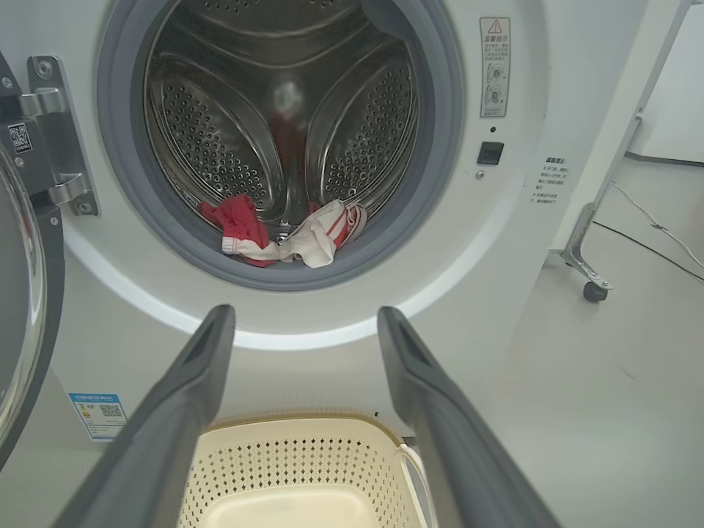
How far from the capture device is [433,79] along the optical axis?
13.61 inches

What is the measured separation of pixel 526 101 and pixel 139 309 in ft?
1.479

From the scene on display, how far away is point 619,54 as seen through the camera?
33.6cm

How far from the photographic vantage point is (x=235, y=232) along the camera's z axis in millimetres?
408

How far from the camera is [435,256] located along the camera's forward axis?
0.439 m

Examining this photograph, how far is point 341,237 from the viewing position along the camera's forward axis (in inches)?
16.94

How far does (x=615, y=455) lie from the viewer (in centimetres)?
64.1

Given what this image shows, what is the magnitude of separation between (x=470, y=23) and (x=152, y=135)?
0.317m

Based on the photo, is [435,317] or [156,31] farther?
[435,317]

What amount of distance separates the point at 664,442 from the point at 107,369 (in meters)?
0.945

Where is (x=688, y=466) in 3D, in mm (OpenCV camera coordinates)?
(592, 355, 638)

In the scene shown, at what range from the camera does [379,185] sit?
1.314 ft

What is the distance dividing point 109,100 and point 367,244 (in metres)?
0.292

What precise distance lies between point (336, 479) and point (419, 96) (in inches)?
19.43

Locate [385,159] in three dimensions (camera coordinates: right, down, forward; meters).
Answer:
(0.035, -0.110, 0.389)

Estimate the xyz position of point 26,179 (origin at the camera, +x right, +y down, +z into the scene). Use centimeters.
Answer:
(-25.8, -6.8, 25.4)

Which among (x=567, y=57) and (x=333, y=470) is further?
(x=333, y=470)

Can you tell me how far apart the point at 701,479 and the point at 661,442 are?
76mm

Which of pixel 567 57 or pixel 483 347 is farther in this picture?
pixel 483 347

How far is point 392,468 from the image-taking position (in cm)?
43.6

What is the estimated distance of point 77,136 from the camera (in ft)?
0.983
